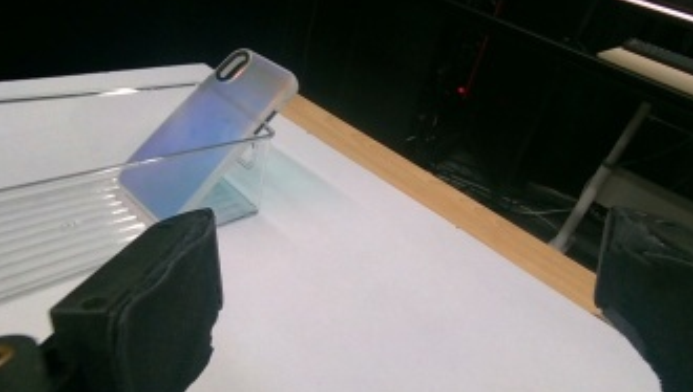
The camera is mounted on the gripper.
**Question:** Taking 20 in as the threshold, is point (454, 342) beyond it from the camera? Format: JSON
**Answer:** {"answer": false}

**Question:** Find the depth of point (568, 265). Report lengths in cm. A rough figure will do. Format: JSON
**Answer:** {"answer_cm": 45}

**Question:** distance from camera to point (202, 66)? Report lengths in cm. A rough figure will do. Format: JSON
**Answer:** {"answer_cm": 61}

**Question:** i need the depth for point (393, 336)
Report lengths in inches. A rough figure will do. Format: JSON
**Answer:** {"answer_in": 12}

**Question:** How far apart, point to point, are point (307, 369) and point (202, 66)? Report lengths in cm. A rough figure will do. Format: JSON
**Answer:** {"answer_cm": 46}

